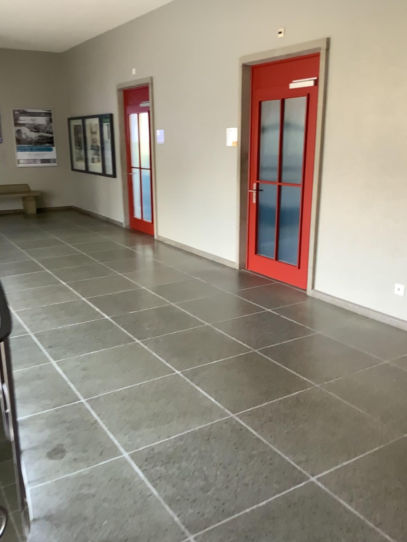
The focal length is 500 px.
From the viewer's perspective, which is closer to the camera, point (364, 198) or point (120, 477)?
point (120, 477)

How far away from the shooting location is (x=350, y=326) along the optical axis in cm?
439

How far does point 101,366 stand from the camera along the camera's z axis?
3.66 metres

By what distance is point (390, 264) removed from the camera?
4341 mm

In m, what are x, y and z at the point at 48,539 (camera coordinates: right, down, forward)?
(-0.64, 1.11, 2.07)

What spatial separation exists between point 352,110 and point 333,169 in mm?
560

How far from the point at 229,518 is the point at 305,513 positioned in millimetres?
336

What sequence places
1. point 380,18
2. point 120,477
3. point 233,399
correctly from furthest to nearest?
point 380,18
point 233,399
point 120,477

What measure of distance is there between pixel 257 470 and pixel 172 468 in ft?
1.41

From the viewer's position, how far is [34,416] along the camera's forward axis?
2986 mm

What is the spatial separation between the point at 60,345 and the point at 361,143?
10.1ft

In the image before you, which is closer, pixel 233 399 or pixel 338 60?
pixel 233 399

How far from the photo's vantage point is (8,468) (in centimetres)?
204

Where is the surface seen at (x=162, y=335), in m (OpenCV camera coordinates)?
(-0.34, 0.54, 4.22)

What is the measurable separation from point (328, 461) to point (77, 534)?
1.27 metres

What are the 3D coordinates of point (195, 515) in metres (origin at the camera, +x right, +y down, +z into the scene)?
(-0.03, 1.08, 2.21)

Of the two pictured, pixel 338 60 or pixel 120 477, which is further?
pixel 338 60

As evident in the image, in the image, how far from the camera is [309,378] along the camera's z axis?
344 centimetres

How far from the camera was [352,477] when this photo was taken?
7.99 feet

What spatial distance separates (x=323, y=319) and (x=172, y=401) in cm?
193

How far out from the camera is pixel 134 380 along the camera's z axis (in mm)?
3446

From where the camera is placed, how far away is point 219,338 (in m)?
4.16

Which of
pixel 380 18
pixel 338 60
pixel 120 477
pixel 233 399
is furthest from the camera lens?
pixel 338 60
